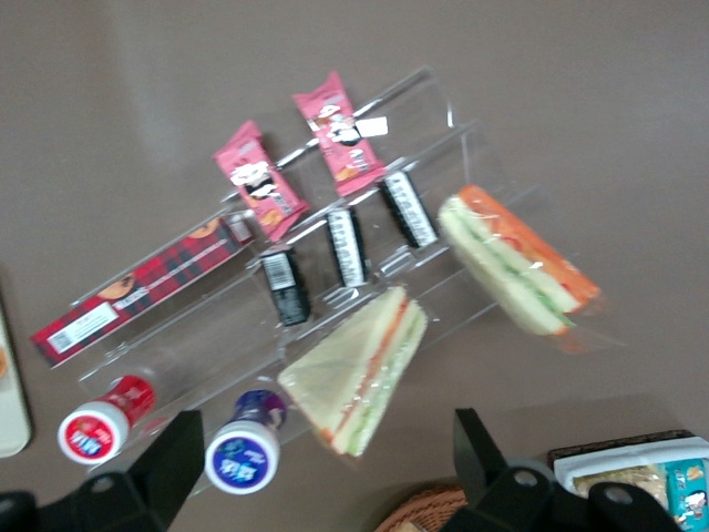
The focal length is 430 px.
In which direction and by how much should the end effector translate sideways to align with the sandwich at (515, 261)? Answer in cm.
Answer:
right: 13.0
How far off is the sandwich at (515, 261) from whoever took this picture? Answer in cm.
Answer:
33.2
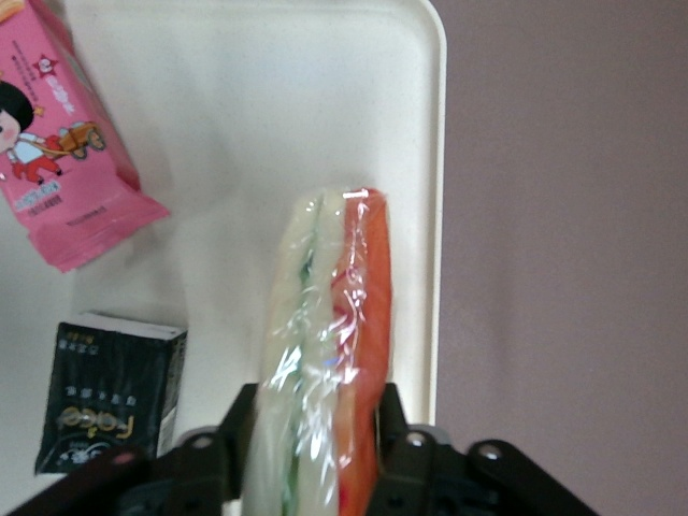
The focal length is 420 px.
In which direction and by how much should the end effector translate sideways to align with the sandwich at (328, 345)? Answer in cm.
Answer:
right: 0.3
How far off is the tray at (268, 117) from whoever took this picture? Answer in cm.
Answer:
21.1
